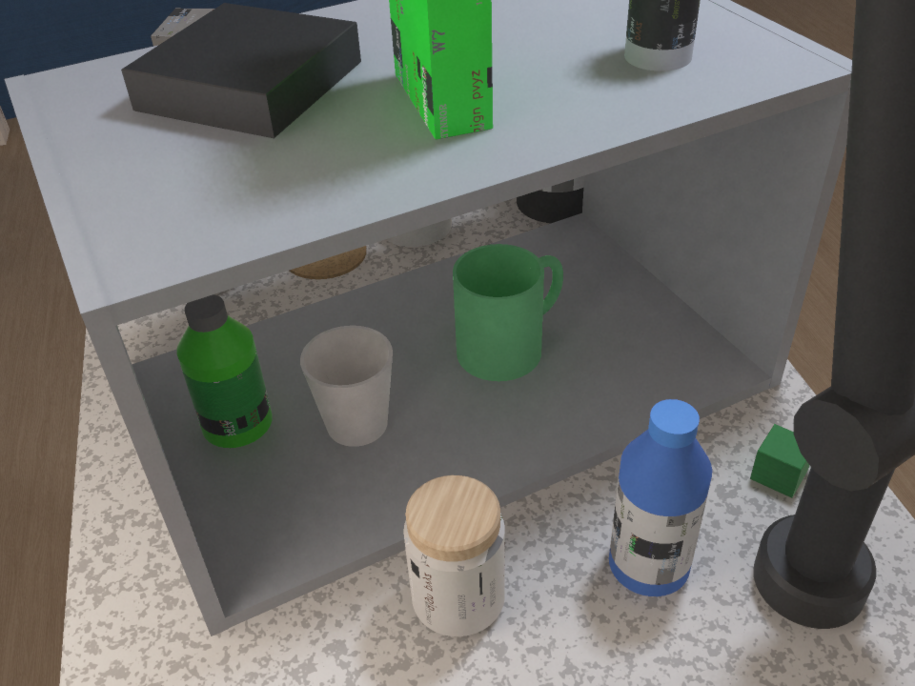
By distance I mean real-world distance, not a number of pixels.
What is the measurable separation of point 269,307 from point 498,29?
0.376 metres

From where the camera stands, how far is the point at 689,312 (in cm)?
86.5

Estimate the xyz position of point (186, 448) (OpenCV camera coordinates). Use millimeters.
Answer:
(-225, 87, 759)

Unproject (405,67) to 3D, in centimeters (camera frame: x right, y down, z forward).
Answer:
(-3.4, -17.9, 59.4)

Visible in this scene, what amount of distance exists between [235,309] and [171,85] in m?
0.365

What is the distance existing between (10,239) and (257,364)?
2.104 m

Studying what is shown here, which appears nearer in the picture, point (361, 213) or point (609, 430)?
point (361, 213)

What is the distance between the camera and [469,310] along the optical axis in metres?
0.763

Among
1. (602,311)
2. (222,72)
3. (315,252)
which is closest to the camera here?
(315,252)

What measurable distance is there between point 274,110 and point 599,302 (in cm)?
41.9

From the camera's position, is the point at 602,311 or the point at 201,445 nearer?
the point at 201,445

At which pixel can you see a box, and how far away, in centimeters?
(244, 69), 57.8 centimeters

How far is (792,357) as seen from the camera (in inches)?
80.80

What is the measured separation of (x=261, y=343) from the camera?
85.5 cm

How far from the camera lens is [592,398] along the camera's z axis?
2.575 ft

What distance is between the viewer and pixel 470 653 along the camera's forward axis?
626 mm

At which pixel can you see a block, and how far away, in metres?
[780, 462], 0.700 metres

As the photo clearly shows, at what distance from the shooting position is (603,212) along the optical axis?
3.139 ft

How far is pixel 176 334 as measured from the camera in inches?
34.99
